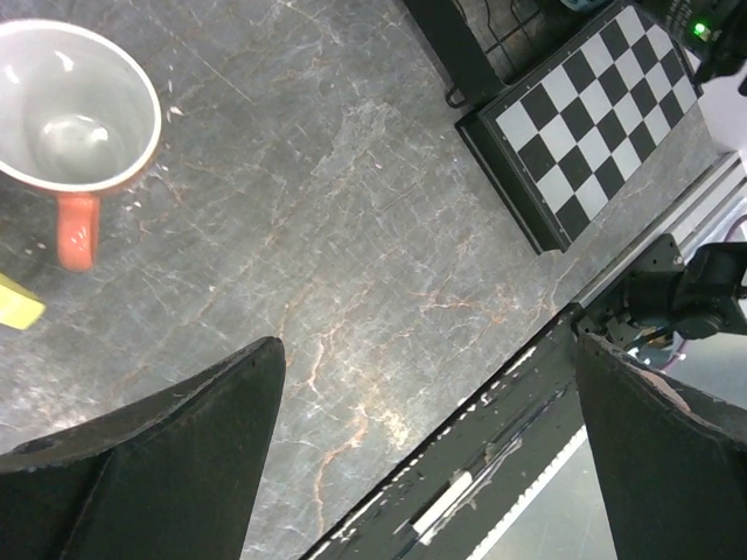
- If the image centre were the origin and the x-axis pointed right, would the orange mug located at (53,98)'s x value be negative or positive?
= negative
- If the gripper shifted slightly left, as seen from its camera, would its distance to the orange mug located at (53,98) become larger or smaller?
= smaller
